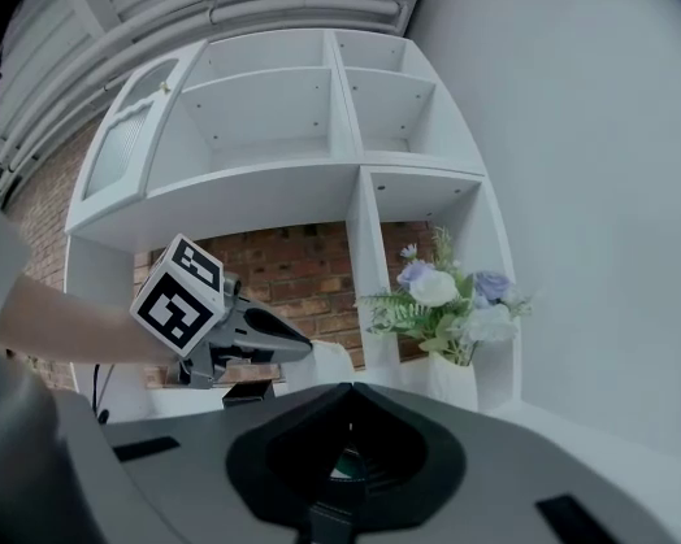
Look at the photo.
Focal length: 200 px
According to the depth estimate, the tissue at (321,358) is 22 cm from the camera.
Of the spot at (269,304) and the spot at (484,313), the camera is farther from the spot at (269,304).
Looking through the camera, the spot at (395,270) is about 59 cm away.
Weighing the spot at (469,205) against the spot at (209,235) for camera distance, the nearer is the spot at (469,205).
